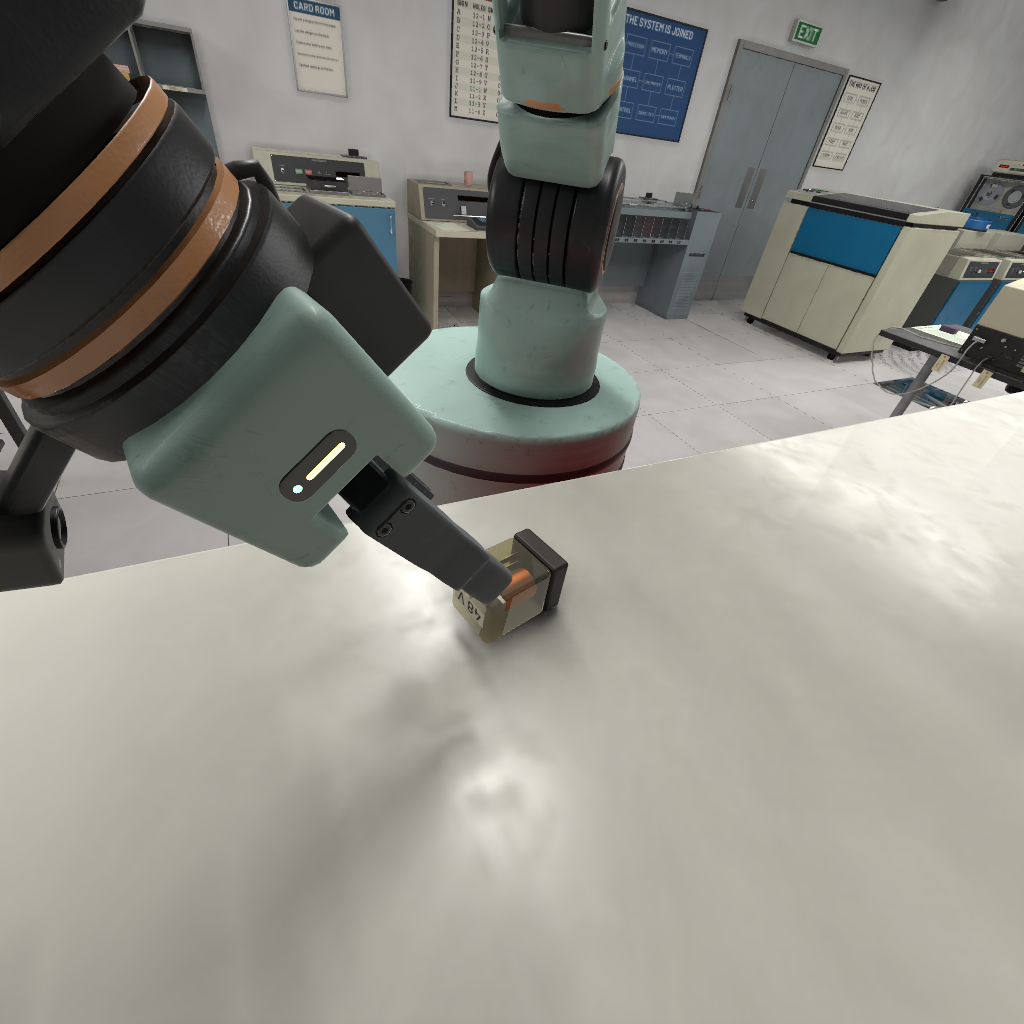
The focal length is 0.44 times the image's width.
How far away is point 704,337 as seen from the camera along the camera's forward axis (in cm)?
458.7

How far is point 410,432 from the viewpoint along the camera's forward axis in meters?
0.11

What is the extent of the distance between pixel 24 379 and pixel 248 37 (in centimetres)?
429.7

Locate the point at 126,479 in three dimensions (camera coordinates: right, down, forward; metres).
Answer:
(-1.660, -0.140, 2.070)

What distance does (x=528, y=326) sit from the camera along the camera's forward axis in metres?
0.53

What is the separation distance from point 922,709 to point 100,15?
0.38 m

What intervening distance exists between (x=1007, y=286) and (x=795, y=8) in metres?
3.88

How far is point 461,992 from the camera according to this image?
0.510 ft

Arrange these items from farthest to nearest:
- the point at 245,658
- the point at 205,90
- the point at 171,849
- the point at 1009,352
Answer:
the point at 205,90, the point at 1009,352, the point at 245,658, the point at 171,849

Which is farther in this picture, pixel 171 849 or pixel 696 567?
pixel 696 567

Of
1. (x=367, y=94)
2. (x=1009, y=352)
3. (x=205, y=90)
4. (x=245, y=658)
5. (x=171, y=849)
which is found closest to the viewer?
(x=171, y=849)

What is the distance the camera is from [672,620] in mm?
288

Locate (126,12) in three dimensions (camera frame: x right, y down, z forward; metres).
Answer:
(-0.056, -0.072, 0.070)

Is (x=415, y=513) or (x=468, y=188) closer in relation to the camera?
(x=415, y=513)

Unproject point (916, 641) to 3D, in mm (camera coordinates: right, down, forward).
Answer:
(250, 80, 297)

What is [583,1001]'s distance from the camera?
6.19 inches

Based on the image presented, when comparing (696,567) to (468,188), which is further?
(468,188)

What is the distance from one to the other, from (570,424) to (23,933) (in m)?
0.49

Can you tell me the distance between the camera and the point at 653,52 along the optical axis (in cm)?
389.5

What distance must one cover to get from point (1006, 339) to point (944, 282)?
337.4 cm

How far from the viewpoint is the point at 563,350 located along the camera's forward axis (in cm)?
52.7

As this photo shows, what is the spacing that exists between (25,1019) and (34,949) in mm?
17

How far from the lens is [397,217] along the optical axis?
383.0 centimetres
